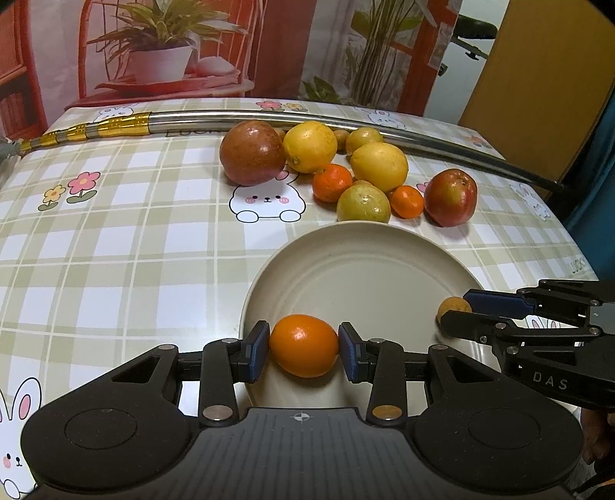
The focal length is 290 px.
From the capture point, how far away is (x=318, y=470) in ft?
0.141

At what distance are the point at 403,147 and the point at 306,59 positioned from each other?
38.1cm

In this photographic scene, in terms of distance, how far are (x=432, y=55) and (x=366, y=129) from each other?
0.560 m

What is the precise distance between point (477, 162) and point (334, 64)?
41.9cm

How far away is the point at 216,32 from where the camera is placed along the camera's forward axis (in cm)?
45.0

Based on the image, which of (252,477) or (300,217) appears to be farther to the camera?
(300,217)

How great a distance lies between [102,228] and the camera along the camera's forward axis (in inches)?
8.22

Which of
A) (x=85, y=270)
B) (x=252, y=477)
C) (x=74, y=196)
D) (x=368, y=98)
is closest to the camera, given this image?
(x=252, y=477)

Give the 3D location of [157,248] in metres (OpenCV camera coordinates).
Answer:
(-0.116, -0.008, 0.209)

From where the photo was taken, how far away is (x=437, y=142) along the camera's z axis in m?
0.381

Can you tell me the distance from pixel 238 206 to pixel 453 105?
1.140 m

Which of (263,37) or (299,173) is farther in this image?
(263,37)

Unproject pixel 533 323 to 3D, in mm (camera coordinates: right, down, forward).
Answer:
(246, 69, 225)

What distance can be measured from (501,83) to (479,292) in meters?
0.627

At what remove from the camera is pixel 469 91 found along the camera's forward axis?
0.870m

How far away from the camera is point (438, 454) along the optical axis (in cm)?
4.3

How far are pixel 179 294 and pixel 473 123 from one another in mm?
759

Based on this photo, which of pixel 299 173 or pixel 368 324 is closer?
pixel 368 324

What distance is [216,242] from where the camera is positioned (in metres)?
0.223

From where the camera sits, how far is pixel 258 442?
0.165ft

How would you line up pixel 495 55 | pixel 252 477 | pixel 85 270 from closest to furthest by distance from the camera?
pixel 252 477 < pixel 85 270 < pixel 495 55

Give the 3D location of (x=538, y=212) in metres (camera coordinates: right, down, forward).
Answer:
(0.427, -0.083, 0.381)

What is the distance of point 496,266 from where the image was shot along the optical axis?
27.0cm
